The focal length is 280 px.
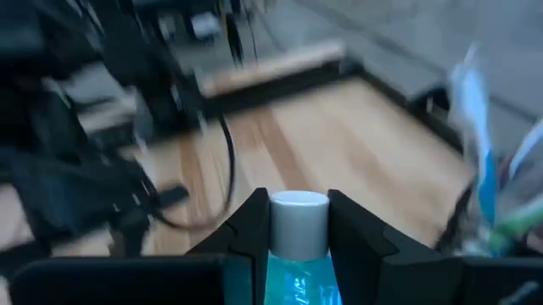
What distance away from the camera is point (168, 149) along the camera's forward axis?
452 mm

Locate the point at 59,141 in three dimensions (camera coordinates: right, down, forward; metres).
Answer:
(-0.166, -0.009, 0.213)

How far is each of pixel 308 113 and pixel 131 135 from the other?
30.4cm

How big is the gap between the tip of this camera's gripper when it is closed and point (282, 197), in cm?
1.6

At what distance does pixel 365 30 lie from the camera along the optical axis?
2669mm

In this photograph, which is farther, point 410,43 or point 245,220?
point 410,43

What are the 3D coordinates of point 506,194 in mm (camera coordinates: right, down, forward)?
(159, 28, 185)

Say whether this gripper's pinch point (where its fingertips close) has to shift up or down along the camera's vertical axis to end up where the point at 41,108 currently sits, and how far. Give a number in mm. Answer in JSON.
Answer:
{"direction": "up", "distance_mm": 53}

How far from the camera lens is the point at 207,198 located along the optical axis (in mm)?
364

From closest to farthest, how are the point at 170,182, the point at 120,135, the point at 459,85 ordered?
the point at 459,85
the point at 170,182
the point at 120,135

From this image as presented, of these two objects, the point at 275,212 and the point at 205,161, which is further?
the point at 205,161

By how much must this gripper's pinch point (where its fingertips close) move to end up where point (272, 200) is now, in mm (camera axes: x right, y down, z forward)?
(-10, -3, -16)

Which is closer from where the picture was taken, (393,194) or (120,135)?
(393,194)

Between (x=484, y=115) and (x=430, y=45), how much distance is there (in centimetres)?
266.4

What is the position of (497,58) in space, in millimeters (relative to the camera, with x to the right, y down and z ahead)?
(1728, -728, 2085)

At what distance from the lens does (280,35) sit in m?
2.994

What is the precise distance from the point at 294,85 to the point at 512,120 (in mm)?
1709

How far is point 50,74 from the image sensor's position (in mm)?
220

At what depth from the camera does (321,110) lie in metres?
0.471

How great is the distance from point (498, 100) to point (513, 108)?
107mm

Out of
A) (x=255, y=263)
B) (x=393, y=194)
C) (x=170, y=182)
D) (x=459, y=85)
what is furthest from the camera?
(x=170, y=182)

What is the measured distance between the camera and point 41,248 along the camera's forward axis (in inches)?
7.47

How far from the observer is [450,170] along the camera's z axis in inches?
13.40

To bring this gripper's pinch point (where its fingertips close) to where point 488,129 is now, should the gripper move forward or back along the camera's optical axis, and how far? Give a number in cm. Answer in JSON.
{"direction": "forward", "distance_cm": 7.1}

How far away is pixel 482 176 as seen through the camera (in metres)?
0.189

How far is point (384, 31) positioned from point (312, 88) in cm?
256.7

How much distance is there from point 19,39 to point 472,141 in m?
0.322
